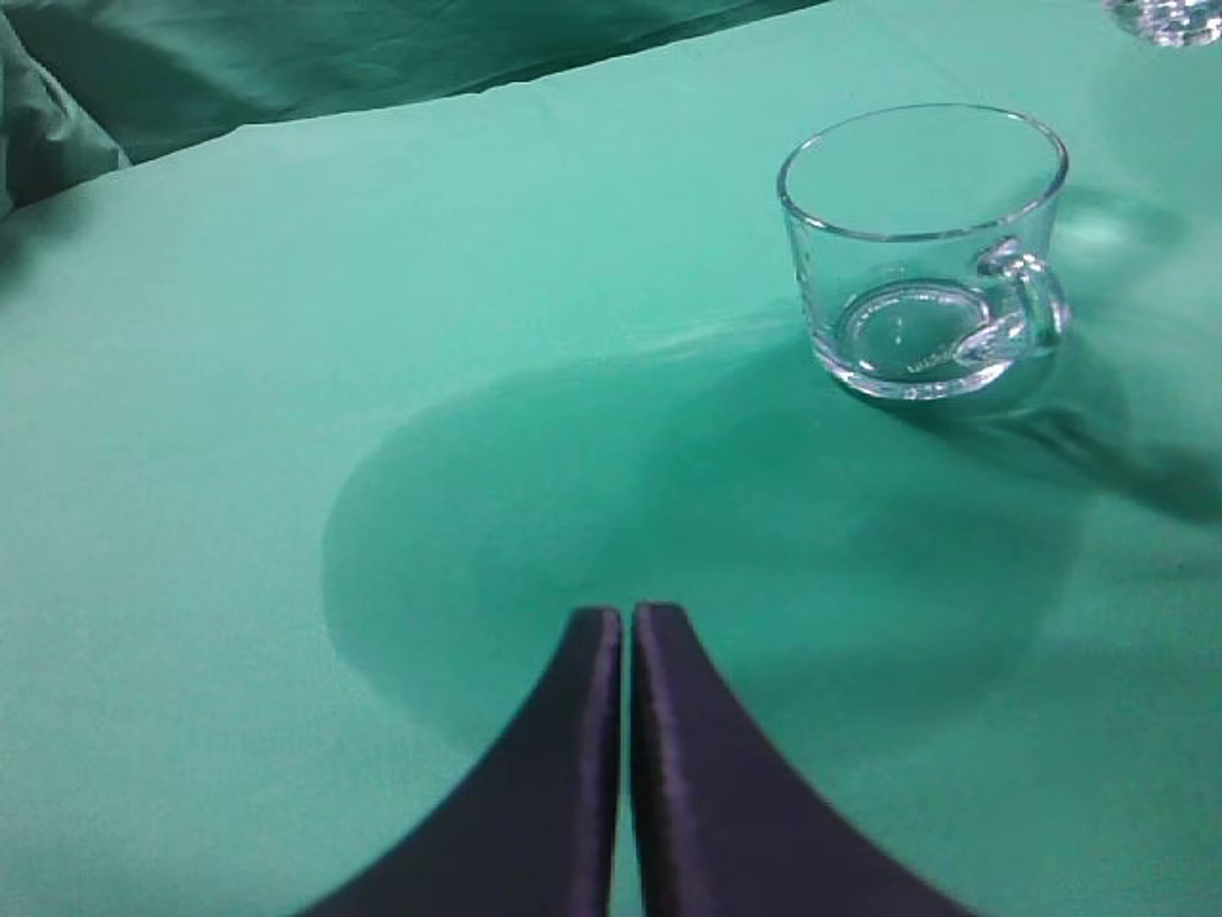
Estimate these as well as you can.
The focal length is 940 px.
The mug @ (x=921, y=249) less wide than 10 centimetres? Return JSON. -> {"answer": true}
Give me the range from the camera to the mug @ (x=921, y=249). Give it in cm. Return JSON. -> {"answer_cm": 28.9}
